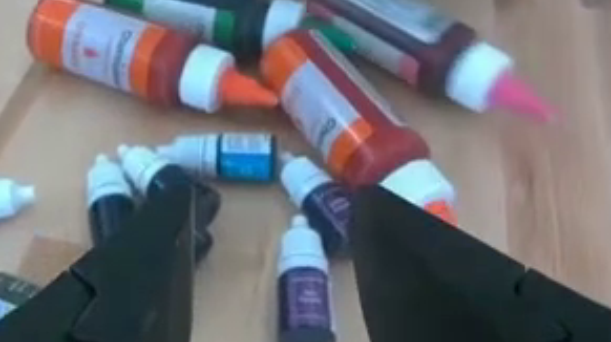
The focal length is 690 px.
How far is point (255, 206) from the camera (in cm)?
26.9
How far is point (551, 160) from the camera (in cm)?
28.0
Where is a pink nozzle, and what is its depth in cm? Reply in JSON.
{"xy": [511, 97], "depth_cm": 29.7}
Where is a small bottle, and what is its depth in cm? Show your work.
Location: (95, 43)
Edge pixels: (29, 18), (273, 105)
Size in the image = √((273 - 29)² + (105 - 18)²) = 259 px
Real size ≈ 11.9 cm
Depth = focal length × real size / size in the image = 690 × 11.9 / 259 = 31.7 cm
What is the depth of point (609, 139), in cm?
28.7
